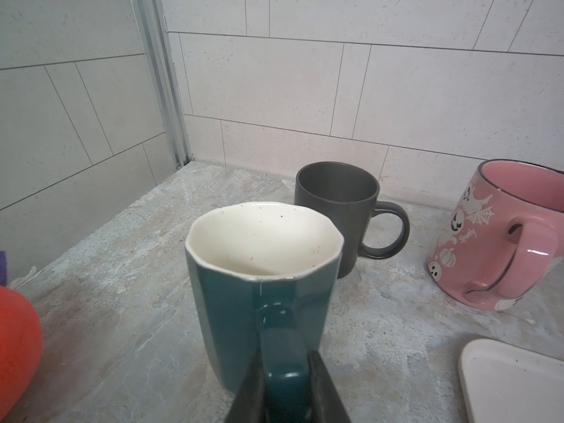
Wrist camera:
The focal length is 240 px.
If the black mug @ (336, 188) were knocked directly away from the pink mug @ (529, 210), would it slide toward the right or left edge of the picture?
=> Left
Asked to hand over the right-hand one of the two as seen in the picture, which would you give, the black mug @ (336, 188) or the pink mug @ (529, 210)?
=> The pink mug
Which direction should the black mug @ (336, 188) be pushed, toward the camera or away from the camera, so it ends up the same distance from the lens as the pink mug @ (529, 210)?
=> Toward the camera
